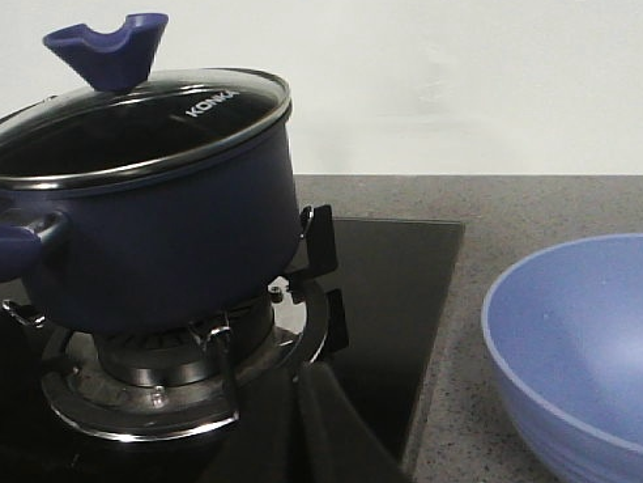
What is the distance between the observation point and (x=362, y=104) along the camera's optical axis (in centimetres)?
58.8

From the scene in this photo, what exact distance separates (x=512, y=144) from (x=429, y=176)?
7.7 cm

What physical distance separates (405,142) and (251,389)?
0.33m

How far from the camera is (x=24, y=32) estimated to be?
63.6 centimetres

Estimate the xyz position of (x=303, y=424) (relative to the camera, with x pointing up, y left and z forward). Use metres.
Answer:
(-0.027, 0.003, 0.093)

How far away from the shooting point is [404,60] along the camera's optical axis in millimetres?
560

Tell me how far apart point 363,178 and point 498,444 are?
34.1 centimetres

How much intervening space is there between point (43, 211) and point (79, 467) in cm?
13.7

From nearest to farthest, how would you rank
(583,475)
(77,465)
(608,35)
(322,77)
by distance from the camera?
(583,475), (77,465), (608,35), (322,77)

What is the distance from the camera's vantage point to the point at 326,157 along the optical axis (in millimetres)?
623

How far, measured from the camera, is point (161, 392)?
0.35 metres

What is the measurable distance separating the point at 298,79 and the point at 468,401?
35.7cm

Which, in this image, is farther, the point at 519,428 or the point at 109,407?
the point at 109,407

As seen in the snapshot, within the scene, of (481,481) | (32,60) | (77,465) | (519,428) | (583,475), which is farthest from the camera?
(32,60)

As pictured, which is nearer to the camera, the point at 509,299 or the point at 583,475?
the point at 583,475

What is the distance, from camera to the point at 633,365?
1.063 feet

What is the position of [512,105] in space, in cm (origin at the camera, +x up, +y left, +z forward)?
(11.7, -16.4, 55.8)

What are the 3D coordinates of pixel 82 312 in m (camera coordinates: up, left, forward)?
(-0.033, 0.111, 0.295)

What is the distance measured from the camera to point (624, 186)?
0.53m

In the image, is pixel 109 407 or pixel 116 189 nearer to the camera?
pixel 116 189

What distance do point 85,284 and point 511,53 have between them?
15.88 inches

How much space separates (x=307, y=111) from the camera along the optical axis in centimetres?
60.4

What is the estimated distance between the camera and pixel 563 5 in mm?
511
